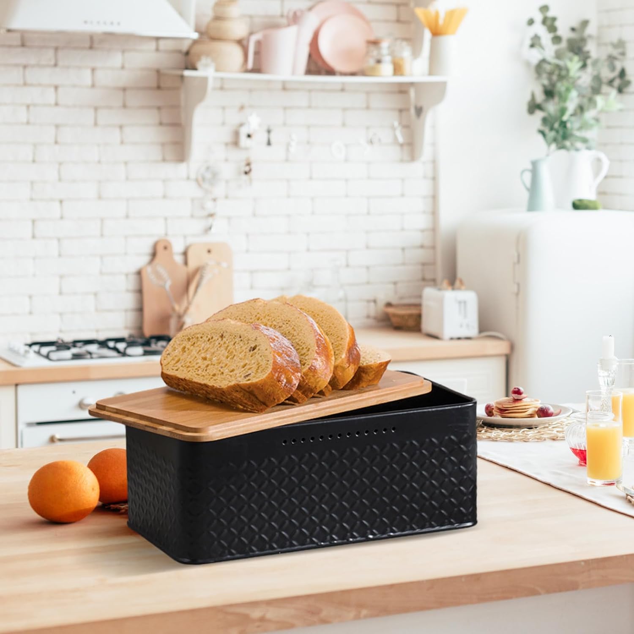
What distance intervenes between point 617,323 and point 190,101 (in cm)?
183

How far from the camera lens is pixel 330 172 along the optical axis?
403cm

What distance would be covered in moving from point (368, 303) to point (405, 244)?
0.30 meters

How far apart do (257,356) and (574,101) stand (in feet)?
10.3

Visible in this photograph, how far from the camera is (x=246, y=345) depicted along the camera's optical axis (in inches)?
54.9

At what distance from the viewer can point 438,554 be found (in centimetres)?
133

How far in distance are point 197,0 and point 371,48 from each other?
710mm

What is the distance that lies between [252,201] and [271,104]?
40cm

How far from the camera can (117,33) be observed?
3.36 metres

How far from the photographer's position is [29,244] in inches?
146

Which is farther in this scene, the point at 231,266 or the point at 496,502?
the point at 231,266

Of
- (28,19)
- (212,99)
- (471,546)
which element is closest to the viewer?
(471,546)

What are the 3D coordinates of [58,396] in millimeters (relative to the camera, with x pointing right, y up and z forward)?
(-867, -266, 3246)

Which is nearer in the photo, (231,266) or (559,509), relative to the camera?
(559,509)

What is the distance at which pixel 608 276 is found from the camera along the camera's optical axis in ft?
11.9

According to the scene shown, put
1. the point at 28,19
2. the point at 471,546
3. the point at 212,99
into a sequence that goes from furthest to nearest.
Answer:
the point at 212,99 > the point at 28,19 > the point at 471,546

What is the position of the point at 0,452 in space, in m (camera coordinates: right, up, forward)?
(-0.63, -0.27, 1.94)

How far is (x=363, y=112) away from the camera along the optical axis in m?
4.04

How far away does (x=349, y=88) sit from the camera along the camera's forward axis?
158 inches

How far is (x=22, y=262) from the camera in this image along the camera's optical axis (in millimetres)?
3717

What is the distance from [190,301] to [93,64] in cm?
99

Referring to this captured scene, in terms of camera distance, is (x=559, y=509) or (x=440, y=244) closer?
(x=559, y=509)

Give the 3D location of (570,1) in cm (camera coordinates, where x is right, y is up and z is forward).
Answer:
(110, 137, 420)
